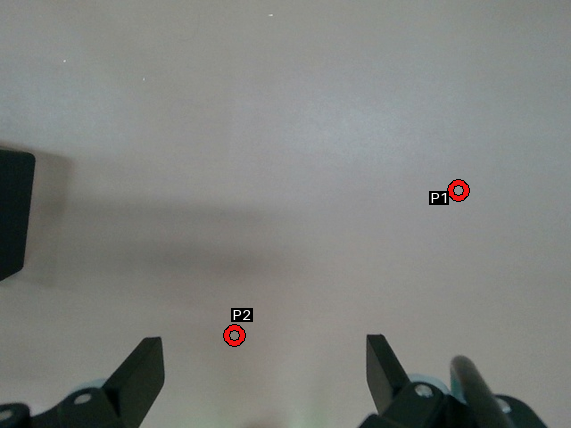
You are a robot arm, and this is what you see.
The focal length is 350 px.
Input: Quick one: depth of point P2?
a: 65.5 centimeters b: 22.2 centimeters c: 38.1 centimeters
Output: a
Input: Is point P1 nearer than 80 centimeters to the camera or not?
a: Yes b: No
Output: a
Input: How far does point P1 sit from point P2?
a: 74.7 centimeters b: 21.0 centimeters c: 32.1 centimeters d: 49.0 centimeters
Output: d
